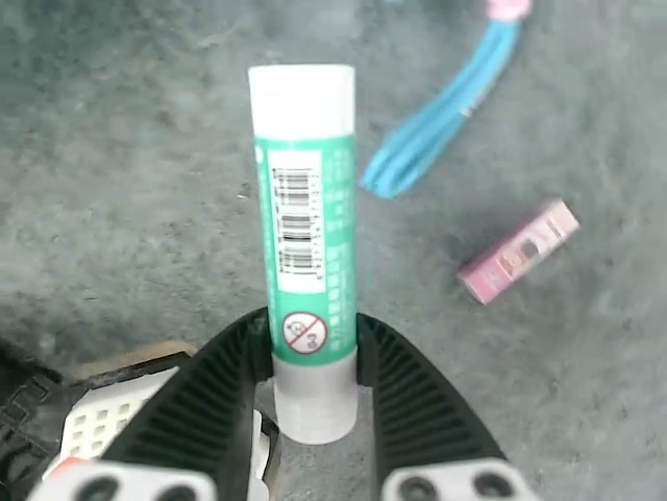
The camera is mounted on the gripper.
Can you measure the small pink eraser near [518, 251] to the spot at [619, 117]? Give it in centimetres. approx. 8.2 centimetres
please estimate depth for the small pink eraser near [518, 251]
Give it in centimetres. approx. 22.6 centimetres
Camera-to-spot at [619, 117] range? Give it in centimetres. approx. 22.9 centimetres
